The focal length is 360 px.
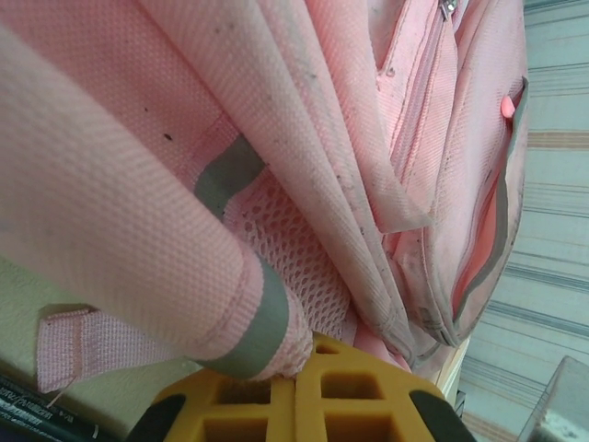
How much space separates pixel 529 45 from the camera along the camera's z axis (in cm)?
60.8

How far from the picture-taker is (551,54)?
0.589 m

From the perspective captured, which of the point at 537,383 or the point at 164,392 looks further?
the point at 537,383

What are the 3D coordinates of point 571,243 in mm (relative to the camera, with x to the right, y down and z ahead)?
(448, 36, 572)

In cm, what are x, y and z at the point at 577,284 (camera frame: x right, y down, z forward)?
(45.4, 10.1, 56.7)

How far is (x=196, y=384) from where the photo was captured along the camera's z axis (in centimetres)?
6.7

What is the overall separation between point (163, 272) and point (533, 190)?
70.4 centimetres

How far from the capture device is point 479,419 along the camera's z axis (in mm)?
659

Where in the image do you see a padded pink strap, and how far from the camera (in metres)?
(138,229), 0.047 metres

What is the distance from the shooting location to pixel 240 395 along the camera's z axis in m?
0.071

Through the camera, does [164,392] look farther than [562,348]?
No

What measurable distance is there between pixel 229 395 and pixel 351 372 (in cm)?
2.4

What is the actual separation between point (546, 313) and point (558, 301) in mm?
27

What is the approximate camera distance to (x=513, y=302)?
624 millimetres

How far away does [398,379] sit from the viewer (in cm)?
6.7

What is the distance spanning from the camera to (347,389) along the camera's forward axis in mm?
73

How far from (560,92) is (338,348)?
2.295ft
